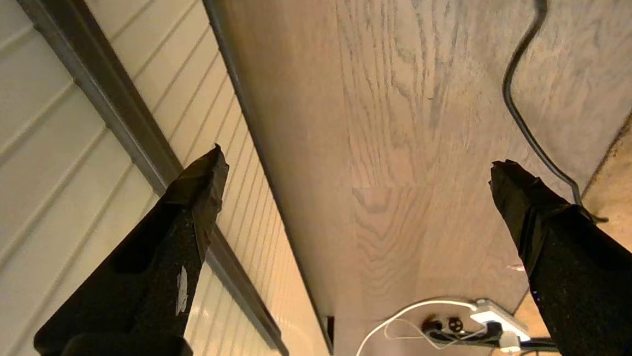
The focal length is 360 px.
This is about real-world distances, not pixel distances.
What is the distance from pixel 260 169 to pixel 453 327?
77.4 cm

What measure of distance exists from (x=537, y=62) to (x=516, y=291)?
58.8 cm

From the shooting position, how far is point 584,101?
16.52 inches

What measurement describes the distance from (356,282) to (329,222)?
9.39 inches

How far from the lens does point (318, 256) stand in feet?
2.410

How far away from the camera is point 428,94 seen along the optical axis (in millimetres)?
431

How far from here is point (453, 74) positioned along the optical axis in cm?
40.8

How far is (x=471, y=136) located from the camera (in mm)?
474

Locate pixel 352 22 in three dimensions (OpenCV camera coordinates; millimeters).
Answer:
(39, -162, 373)

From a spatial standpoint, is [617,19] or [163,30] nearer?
[163,30]

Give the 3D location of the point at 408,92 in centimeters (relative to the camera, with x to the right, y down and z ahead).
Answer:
(11.3, -10.4, 43.1)

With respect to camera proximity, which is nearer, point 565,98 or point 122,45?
point 122,45

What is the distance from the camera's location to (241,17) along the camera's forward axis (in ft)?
1.251

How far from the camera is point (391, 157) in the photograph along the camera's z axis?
51.3cm

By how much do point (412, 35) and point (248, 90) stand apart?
202mm

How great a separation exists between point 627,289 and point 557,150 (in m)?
0.494

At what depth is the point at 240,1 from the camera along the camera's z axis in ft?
1.215

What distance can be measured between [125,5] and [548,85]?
1.415 ft

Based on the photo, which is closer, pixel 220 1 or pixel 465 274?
pixel 220 1

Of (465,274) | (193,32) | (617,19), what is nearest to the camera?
(193,32)

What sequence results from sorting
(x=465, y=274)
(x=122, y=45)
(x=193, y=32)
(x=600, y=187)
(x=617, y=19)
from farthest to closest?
(x=465, y=274), (x=600, y=187), (x=617, y=19), (x=193, y=32), (x=122, y=45)

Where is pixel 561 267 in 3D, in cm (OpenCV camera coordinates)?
(6.0, 2.2, 8.4)

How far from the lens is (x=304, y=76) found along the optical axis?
422mm
